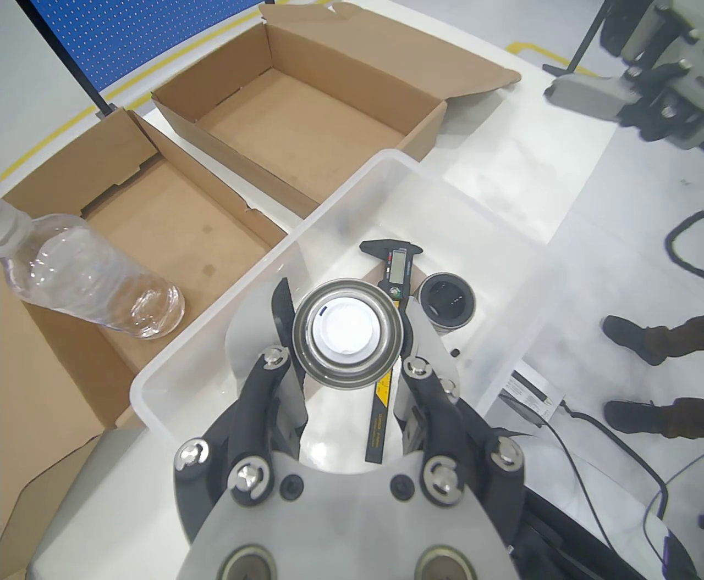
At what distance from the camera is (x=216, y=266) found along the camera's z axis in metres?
0.311

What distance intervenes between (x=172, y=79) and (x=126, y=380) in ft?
1.247

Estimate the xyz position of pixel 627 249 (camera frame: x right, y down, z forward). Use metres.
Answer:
(1.301, -0.245, 1.128)

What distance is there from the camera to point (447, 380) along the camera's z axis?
92 mm

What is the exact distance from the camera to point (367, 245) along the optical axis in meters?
0.309

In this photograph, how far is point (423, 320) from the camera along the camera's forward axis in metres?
0.118

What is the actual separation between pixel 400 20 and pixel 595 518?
1.120m

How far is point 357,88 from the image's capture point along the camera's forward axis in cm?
36.8

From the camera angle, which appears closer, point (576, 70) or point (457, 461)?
point (457, 461)

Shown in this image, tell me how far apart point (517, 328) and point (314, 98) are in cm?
43.8

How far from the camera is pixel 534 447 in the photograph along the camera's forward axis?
2.012ft

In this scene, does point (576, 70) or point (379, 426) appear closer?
point (379, 426)

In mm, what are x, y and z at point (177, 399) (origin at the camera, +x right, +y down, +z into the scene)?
(-146, 85, 222)

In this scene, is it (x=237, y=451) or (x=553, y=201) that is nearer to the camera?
(x=237, y=451)

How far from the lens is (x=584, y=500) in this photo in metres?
0.531

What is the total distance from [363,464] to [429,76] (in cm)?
49.2

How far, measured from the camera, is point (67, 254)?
0.163 meters

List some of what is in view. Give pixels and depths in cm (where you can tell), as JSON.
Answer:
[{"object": "white cap", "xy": [347, 337], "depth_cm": 10.8}, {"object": "black-and-yellow digital caliper", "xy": [398, 267], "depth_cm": 29.2}, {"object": "brown cardboard box", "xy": [296, 126], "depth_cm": 38.5}, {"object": "clear plastic bin", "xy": [330, 211]}]
